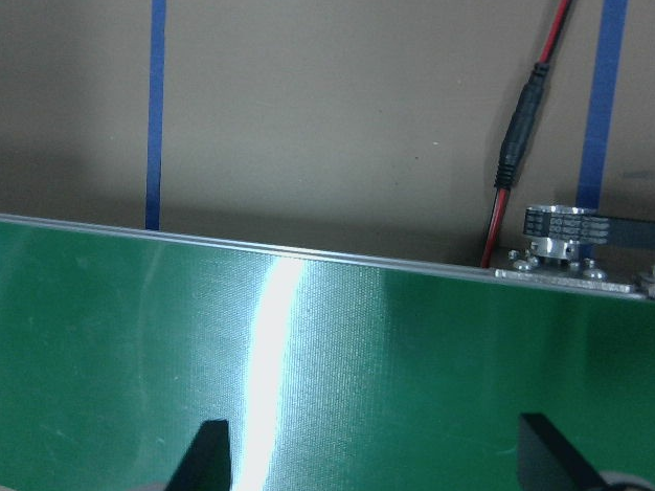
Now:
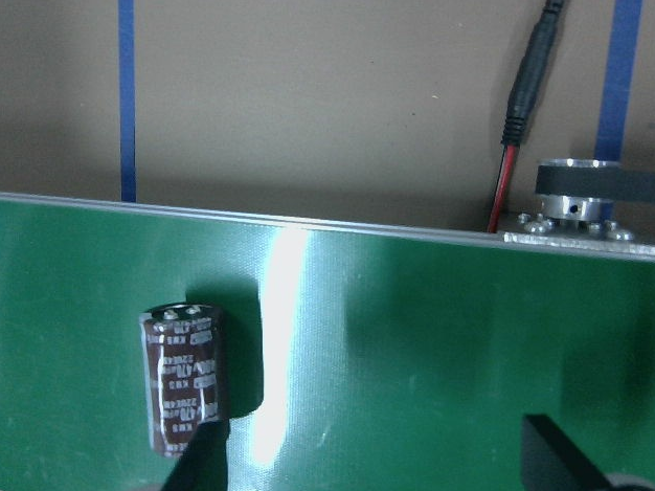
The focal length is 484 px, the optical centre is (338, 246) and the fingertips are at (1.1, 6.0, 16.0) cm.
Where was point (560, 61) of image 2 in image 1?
[546, 116]
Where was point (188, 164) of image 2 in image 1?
[208, 196]
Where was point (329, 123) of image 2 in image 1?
[339, 162]
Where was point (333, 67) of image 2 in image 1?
[344, 114]
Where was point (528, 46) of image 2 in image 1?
[519, 103]
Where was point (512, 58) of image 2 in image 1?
[504, 112]
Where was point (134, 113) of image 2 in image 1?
[161, 147]
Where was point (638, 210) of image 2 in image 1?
[614, 250]
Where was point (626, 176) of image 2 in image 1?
[602, 222]
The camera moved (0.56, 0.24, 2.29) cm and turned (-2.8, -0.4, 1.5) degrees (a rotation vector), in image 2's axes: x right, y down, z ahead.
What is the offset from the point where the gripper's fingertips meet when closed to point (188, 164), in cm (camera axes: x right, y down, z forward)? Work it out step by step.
Match in image 1: (208, 196)
Lens distortion: small
Corrected for the turn = (208, 196) rotated by (2.8, 0.4, -1.5) degrees = (209, 175)
Disparity in x = 209 - 188 = 21 px
Pixels from centre = 209 - 338 = -129 px
Depth = (focal length * move right - pixels from centre * move ahead) / disparity = (484 * 0.56 - (-129) * 2.29) / 21 = (271.04 - (-295.41)) / 21 = 566.45 / 21 = 27.0 cm
Right of the camera = (x - centre x) * depth / focal length = (188 - 338) * 27.0 / 484 = -8.4 cm
Down from the camera = (y - centre y) * depth / focal length = (164 - 246) * 27.0 / 484 = -4.6 cm
Offset = (right, down, depth) - fingertips = (-8.4, -4.6, 27.0) - (1.1, 6.0, 16.0) = (-9.5, -10.6, 11.0) cm
If I closed now, would that point be between the fingertips? no
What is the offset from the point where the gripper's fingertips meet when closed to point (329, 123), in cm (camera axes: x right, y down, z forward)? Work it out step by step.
Match in image 1: (339, 162)
Lens distortion: small, but the point shifts too little to triangulate reliably
Depth: about 23.4 cm
Right of the camera = (x - centre x) * depth / focal length = (329 - 338) * 23.4 / 484 = -0.4 cm
Down from the camera = (y - centre y) * depth / focal length = (123 - 246) * 23.4 / 484 = -5.9 cm
Offset = (right, down, depth) - fingertips = (-0.4, -5.9, 23.4) - (1.1, 6.0, 16.0) = (-1.5, -11.9, 7.4) cm
If I closed now, would that point be between the fingertips? no
